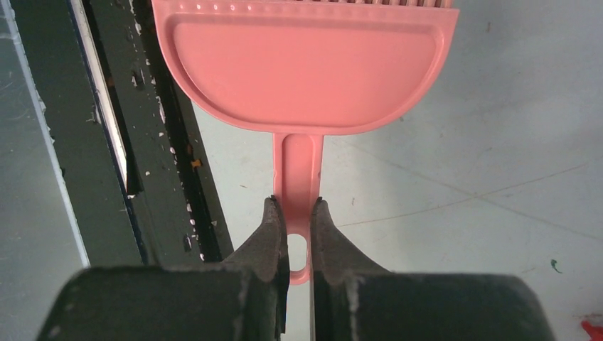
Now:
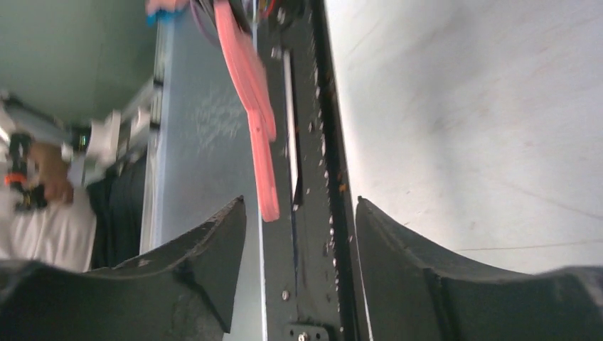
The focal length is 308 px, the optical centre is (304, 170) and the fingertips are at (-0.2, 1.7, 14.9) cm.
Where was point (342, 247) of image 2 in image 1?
[207, 237]
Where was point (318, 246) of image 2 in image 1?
[175, 240]
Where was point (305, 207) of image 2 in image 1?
[146, 195]
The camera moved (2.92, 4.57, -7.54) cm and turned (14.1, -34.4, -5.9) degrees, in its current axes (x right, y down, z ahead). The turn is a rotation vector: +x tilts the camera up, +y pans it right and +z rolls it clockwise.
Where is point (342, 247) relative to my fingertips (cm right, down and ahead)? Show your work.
In image 1: (207, 237)
Lens distortion: small
With the camera's turn undone = (207, 237) rotated by (-14.1, 34.4, 5.9) degrees = (387, 322)
Disparity in y = 322 - 247 = 75 px
Pixels from centre = 322 - 170 = 152 px
Depth = (focal length · move down - pixels from centre · move ahead) / disparity = (308 · 4.57 - 152 · (-7.54)) / 75 = (1407.56 - (-1146.08)) / 75 = 2553.64 / 75 = 34.0 cm
Right of the camera = (x - centre x) · depth / focal length = (342 - 304) · 34.0 / 308 = 4.2 cm
Down from the camera = (y - centre y) · depth / focal length = (247 - 170) · 34.0 / 308 = 8.5 cm
Offset = (right, down, depth) - fingertips = (4.2, 8.5, 34.0) - (-0.2, 1.7, 14.9) = (4.4, 6.8, 19.1) cm
If I closed now, would that point be between the fingertips? no
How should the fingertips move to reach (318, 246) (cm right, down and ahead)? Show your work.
In image 1: (175, 240)
Lens distortion: small
With the camera's turn undone = (175, 240) rotated by (-14.1, 34.4, 5.9) degrees = (355, 315)
Disparity in y = 315 - 246 = 69 px
Pixels from centre = 315 - 170 = 145 px
Depth = (focal length · move down - pixels from centre · move ahead) / disparity = (308 · 4.57 - 145 · (-7.54)) / 69 = (1407.56 - (-1093.3)) / 69 = 2500.86 / 69 = 36.2 cm
Right of the camera = (x - centre x) · depth / focal length = (318 - 304) · 36.2 / 308 = 1.6 cm
Down from the camera = (y - centre y) · depth / focal length = (246 - 170) · 36.2 / 308 = 8.9 cm
Offset = (right, down, depth) - fingertips = (1.6, 8.9, 36.2) - (-0.2, 1.7, 14.9) = (1.8, 7.2, 21.3) cm
If I closed now, would that point be between the fingertips? no
